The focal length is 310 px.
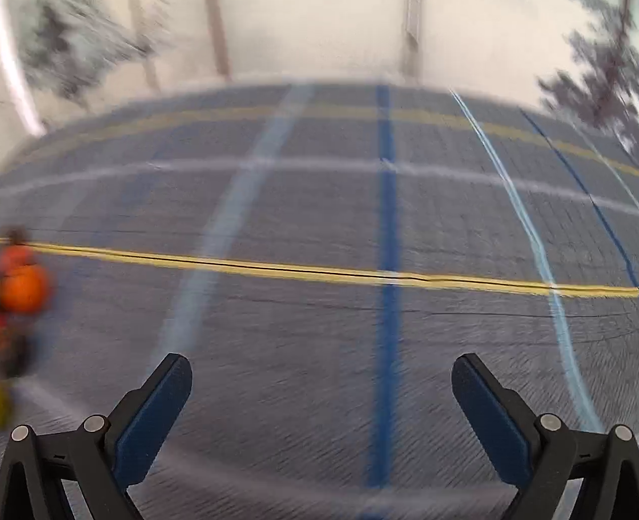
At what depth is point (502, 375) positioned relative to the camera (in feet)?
0.41

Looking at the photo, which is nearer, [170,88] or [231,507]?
[231,507]

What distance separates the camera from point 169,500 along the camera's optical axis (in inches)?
3.64

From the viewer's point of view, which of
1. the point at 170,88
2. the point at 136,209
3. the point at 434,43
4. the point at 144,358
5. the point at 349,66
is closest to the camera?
the point at 144,358

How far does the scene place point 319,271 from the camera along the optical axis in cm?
17.0

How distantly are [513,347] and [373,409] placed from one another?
80 millimetres

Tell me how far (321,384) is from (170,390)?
0.07 m

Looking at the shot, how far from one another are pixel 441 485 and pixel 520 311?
0.10 metres

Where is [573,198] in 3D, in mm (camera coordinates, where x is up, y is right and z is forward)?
(58, 233, 211)

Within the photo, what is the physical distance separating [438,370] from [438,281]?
0.171ft

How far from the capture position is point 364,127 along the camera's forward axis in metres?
0.28

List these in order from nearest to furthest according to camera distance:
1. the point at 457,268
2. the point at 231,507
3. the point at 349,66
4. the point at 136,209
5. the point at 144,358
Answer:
the point at 231,507
the point at 144,358
the point at 457,268
the point at 136,209
the point at 349,66

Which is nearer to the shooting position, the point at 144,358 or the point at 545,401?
the point at 545,401

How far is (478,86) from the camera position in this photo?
0.58m

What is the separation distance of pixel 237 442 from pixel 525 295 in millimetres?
171

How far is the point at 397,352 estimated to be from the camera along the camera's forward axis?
0.451 ft

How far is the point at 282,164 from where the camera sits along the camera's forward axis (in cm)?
24.0

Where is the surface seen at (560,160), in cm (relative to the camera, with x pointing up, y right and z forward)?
(11.2, 26.6, 25.4)

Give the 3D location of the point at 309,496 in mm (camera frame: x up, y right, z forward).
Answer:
(-94, -4, 97)

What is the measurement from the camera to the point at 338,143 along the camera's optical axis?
259mm

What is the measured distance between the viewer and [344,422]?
0.386ft

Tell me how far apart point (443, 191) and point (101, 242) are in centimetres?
26.2

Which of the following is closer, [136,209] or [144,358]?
[144,358]
